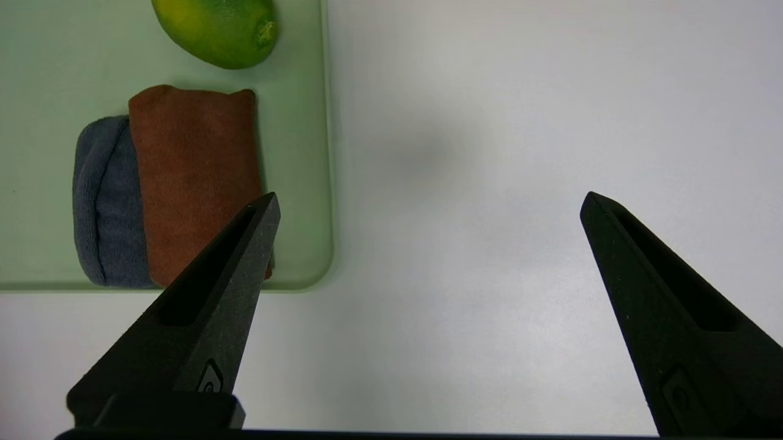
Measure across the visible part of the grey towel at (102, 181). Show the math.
Actual size ≈ 12.1 cm
Edge pixels: (94, 121), (118, 286)
Size in the image = sqrt((118 - 94)^2 + (286 - 121)^2) = 167 px
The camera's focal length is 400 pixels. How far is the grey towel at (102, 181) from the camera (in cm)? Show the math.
Distance = focal length * actual size / size in the image = 400 * 12.1 / 167 = 29.0 cm
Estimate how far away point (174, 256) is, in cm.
26.4
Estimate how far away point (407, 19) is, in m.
0.293
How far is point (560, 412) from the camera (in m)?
0.283
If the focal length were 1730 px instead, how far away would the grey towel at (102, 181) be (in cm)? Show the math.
Distance = focal length * actual size / size in the image = 1730 * 12.1 / 167 = 125.3 cm
